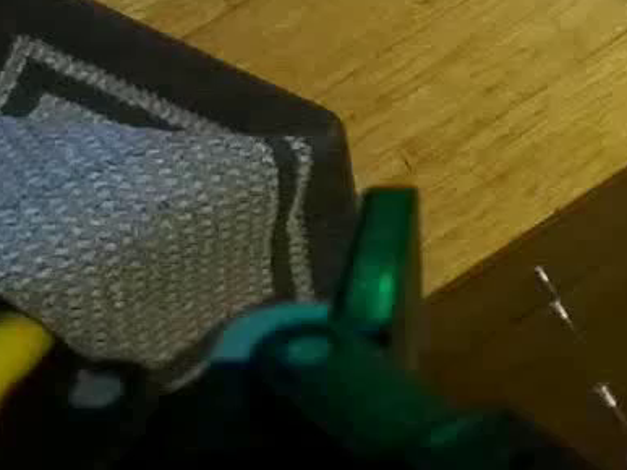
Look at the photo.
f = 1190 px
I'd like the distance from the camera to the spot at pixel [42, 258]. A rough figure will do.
Around 124 centimetres
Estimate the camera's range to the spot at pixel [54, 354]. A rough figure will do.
Around 130 centimetres
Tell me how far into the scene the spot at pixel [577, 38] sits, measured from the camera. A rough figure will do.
Around 138 centimetres
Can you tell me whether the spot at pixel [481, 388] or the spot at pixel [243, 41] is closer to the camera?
The spot at pixel [481, 388]
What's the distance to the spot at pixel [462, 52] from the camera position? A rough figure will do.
Around 140 centimetres
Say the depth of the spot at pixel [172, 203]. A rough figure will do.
Around 131 centimetres
